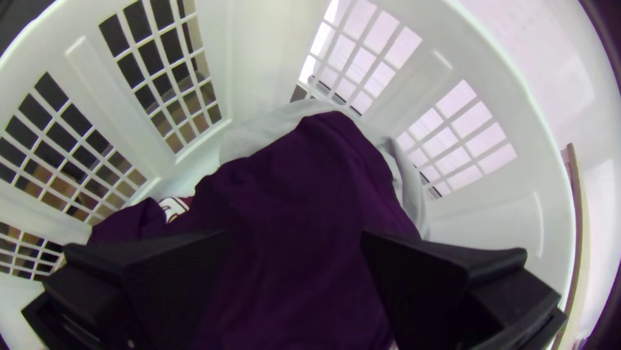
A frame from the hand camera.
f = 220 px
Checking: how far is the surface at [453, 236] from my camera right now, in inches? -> 7.6 inches
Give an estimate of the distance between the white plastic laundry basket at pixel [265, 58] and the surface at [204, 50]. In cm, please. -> 6.6 centimeters
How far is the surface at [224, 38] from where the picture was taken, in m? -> 0.185 meters
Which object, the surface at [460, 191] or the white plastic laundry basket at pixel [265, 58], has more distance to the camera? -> the white plastic laundry basket at pixel [265, 58]
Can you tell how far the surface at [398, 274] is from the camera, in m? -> 0.073 meters
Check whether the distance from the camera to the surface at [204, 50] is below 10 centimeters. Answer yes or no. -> no
